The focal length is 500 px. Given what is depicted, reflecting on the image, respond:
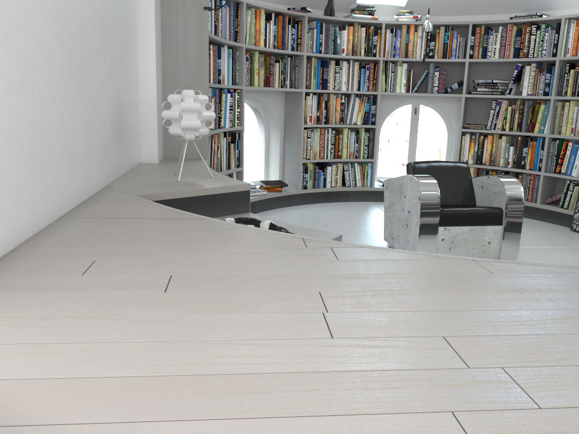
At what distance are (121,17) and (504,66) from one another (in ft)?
14.1

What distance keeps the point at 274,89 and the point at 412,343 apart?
14.2ft

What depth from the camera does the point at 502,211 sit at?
3.69m

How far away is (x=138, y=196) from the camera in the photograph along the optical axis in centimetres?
245

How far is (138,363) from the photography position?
0.95 m

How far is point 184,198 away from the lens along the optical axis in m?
2.66

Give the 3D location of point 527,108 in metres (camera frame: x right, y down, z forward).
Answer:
(2.50, -0.99, 5.28)

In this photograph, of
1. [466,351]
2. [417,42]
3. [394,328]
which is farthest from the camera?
[417,42]

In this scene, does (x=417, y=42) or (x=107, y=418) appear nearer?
(x=107, y=418)

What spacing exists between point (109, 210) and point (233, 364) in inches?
55.0

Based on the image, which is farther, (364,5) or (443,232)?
(364,5)

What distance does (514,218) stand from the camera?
369 centimetres

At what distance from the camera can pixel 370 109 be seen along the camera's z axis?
5.84 meters

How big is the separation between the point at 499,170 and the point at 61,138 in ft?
16.1

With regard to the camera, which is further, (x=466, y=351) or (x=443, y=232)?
(x=443, y=232)

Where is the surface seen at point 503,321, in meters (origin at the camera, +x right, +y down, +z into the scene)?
(0.50, 0.28, 1.18)

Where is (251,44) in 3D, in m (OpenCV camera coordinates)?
(-0.37, -1.52, 4.83)

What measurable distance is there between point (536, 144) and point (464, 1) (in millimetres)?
1765

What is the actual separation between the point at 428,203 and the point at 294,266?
2.25m

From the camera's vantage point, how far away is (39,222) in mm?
1811

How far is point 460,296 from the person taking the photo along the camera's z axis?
1322mm

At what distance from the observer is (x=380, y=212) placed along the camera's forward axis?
5411 mm

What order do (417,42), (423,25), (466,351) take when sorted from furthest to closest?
1. (417,42)
2. (423,25)
3. (466,351)
